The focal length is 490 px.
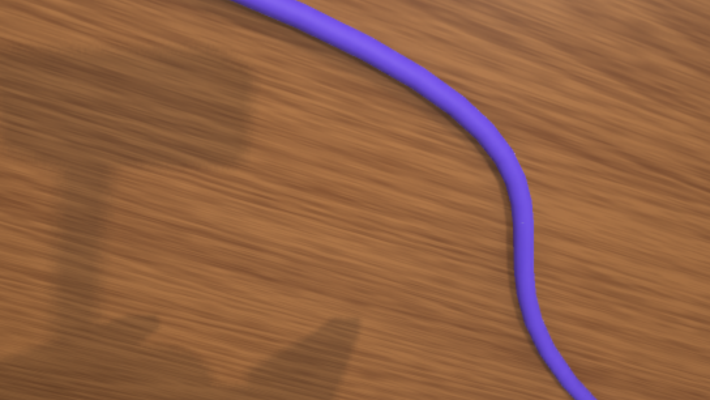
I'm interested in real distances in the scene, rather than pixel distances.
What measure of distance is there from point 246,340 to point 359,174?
0.282ft

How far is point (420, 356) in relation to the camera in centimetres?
20.1

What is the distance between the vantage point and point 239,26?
14.4cm

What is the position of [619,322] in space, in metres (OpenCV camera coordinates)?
(0.103, 0.048, 0.194)

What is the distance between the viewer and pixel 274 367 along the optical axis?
204 mm

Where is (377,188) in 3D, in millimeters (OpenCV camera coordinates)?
(8, -4, 167)

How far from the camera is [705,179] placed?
0.549 feet

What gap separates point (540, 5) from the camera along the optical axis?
142 mm

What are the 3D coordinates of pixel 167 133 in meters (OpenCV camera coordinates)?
(-0.060, -0.021, 0.158)

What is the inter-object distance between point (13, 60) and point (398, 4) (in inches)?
4.57

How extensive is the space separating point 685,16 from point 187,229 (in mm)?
168

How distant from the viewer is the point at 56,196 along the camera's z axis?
167mm

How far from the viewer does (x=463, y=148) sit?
0.529 ft

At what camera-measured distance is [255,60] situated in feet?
0.485

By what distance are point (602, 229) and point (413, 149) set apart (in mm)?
74

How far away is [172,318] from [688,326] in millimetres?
202

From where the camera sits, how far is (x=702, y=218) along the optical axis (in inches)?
6.85
